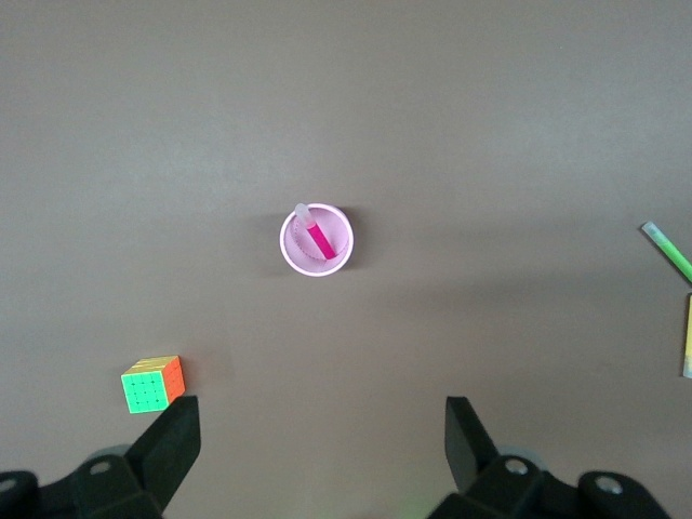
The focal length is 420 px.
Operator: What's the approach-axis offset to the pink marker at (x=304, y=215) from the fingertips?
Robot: 35.2 cm
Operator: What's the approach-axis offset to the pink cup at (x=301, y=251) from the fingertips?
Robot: 43.8 cm
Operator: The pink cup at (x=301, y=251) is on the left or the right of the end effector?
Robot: left
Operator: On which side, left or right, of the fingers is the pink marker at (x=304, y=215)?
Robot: left
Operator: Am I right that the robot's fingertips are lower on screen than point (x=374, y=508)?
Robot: no
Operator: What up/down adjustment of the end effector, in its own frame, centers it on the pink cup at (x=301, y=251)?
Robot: 4.2 cm up
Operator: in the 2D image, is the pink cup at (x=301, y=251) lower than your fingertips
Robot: no
